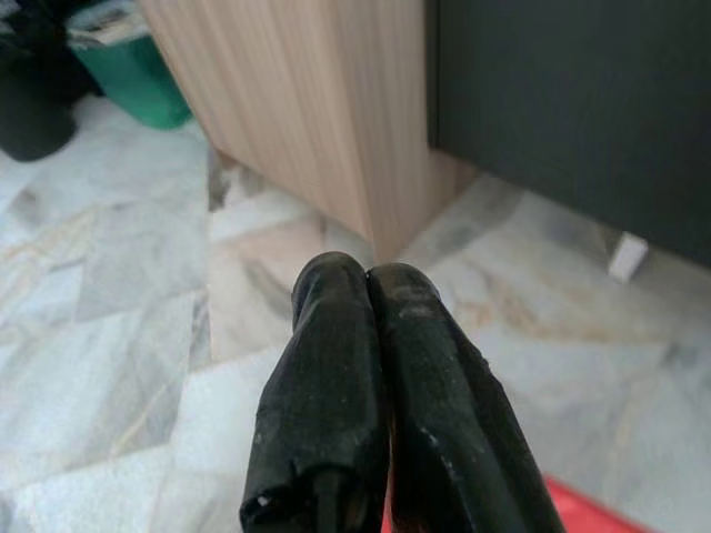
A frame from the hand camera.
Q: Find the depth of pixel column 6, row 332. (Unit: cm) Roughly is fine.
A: The depth is 98 cm.
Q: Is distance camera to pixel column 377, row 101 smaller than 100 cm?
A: yes
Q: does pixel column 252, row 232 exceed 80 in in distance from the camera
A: no
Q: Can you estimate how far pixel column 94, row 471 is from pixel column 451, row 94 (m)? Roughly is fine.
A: Approximately 0.86 m.
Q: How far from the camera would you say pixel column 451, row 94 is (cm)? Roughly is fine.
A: Around 67 cm.
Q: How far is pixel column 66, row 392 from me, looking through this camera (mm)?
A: 870 mm or so.
